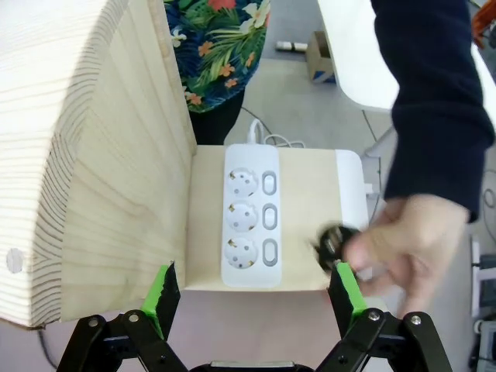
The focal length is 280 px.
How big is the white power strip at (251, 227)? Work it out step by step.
True span ~ 17.8 cm
Edges: (251, 144), (251, 287)
Span in the image = 287 - 144 = 143 px
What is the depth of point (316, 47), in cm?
152.1
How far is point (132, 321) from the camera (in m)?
0.091
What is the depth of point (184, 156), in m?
0.331
